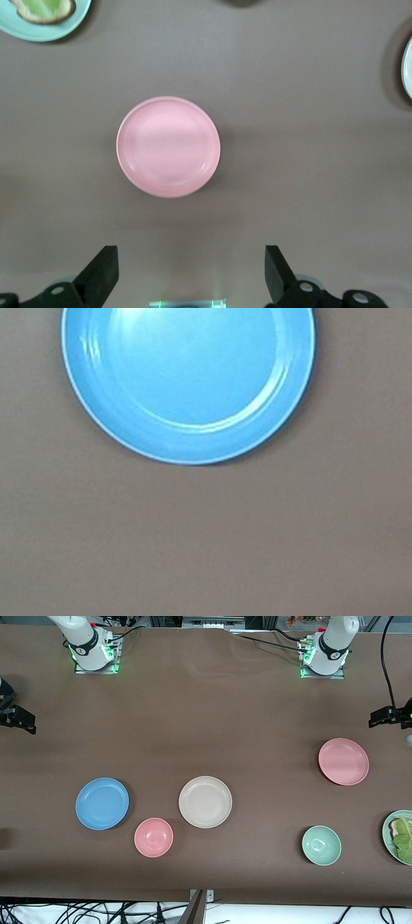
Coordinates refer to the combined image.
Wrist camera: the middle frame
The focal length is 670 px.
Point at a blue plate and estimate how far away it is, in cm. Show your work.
Location: (190, 334)
Opposite edges: (61, 336), (316, 336)
Apparent span = 316 − 61 = 255 px
Physical span ≈ 20.1 cm
Distance = focal length × physical span / apparent span = 670 × 20.1 / 255 = 52.8 cm
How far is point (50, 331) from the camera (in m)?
0.544
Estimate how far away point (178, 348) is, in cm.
54.0
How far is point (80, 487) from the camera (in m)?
0.566
